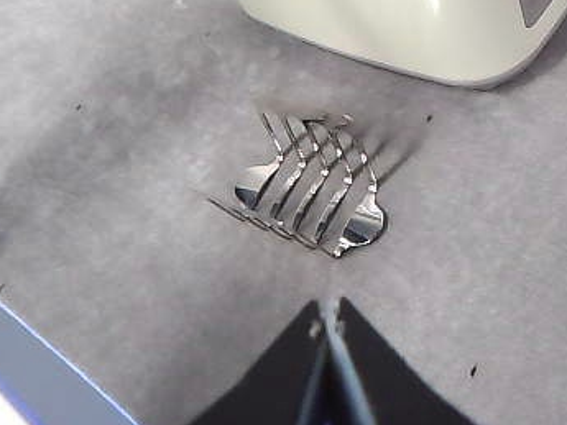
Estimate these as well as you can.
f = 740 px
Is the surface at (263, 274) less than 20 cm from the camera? no
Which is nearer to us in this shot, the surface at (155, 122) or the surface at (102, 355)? the surface at (102, 355)
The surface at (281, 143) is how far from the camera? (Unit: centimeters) 50.3 cm
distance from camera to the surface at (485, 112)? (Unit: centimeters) 44.7 cm
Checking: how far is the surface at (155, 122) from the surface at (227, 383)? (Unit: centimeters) 21.9 cm
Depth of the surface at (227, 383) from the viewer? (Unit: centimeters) 43.7 cm
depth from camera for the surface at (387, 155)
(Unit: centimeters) 46.2 cm
